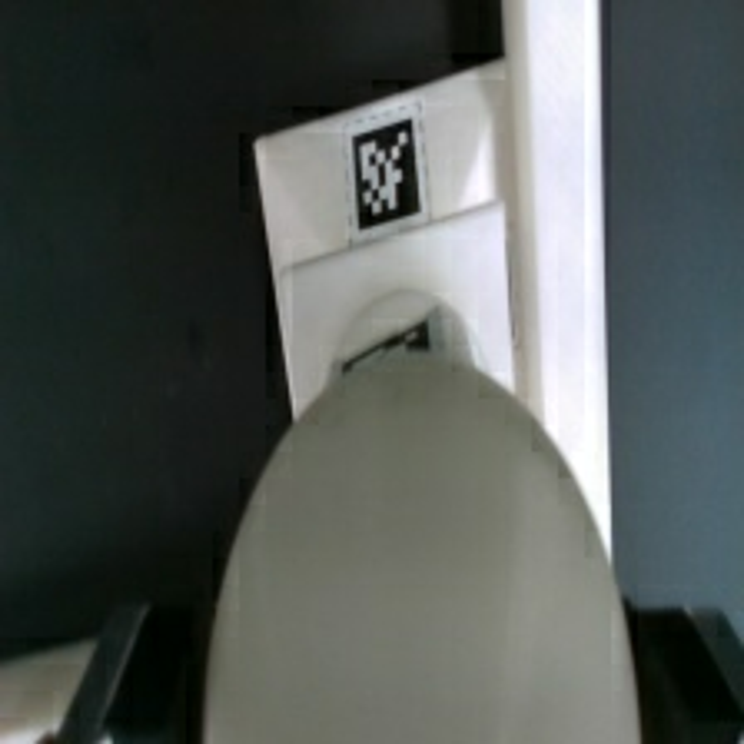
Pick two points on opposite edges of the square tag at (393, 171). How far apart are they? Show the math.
Physical size ≈ 2.4 cm
Endpoints: (347, 176), (423, 168)
Apparent size = √((423 - 347)² + (176 - 168)²) = 76 px
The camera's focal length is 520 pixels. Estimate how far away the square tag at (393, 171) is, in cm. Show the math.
Depth = focal length · physical size / apparent size = 520 · 2.4 / 76 = 16.4 cm
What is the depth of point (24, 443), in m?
0.204
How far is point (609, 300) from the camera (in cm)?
19.3
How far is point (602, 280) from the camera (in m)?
0.160
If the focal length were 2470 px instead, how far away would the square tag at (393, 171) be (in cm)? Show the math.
Depth = focal length · physical size / apparent size = 2470 · 2.4 / 76 = 78.0 cm
